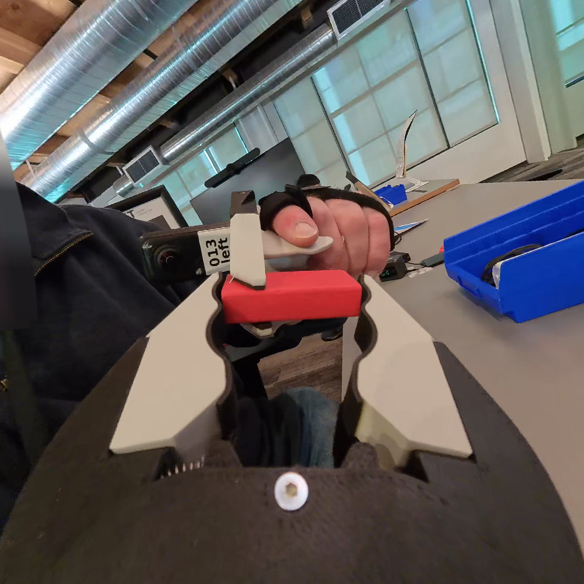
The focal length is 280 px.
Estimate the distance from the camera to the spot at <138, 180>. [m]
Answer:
The camera is separated from the spot at <138, 180> by 4.66 m.
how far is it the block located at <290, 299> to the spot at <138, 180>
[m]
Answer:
The distance of the block located at <290, 299> from the spot at <138, 180> is about 5.55 m.
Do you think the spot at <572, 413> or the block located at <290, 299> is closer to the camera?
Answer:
In this photo, of the spot at <572, 413> and the block located at <290, 299>, the one closer to the camera is the block located at <290, 299>.
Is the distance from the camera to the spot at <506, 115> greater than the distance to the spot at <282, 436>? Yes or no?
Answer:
yes
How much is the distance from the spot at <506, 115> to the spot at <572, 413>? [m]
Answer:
The vector from the spot at <506, 115> to the spot at <572, 413> has a length of 5.63 m.
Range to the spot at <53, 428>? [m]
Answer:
The distance from the camera to the spot at <53, 428> is 0.21 m.
